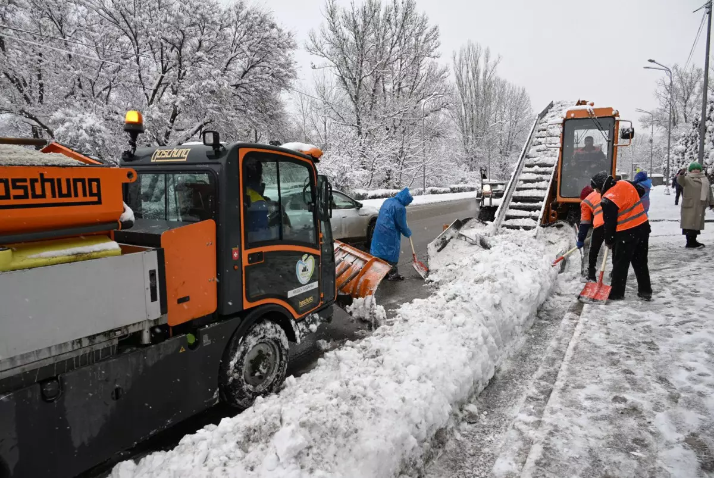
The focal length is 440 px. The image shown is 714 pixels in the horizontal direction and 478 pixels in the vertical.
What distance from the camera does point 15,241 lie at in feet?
6.85

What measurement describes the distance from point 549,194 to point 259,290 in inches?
335

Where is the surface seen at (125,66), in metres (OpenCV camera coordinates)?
(-10.08, -7.52, 19.03)

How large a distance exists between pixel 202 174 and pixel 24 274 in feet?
4.85

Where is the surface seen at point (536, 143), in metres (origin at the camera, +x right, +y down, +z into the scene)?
(5.20, -2.76, 12.65)

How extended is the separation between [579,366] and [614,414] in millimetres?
810

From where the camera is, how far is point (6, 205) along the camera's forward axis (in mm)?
2041

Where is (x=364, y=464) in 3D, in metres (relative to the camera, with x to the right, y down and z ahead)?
(0.04, 1.24, 2.41)

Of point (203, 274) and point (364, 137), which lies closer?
point (203, 274)

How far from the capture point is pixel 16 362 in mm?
2088

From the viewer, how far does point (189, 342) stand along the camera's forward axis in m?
3.02

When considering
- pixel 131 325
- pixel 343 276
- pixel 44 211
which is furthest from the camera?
pixel 343 276

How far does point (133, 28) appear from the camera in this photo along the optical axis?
19328mm

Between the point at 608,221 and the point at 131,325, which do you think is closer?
the point at 131,325

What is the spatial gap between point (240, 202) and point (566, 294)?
5331 mm

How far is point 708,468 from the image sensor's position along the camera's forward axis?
271 centimetres

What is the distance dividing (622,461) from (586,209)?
536cm

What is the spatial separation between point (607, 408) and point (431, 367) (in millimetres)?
1417

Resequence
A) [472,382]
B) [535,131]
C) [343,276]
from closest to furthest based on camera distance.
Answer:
[472,382], [343,276], [535,131]

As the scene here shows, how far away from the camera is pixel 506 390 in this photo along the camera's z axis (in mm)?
3824

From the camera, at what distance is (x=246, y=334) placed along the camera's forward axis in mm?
3477

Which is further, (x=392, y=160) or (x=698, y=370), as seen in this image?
(x=392, y=160)

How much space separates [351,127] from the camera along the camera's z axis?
30.5m
